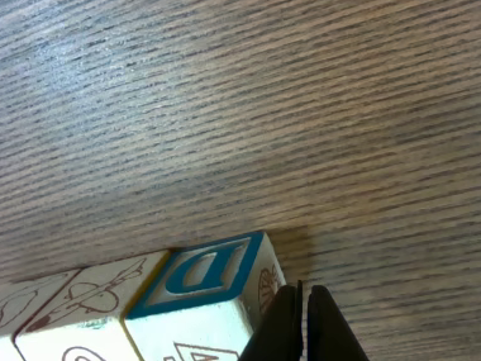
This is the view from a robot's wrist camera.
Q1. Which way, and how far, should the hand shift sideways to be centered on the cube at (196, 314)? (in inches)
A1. left by 1 inch

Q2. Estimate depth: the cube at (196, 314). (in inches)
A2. 4 inches

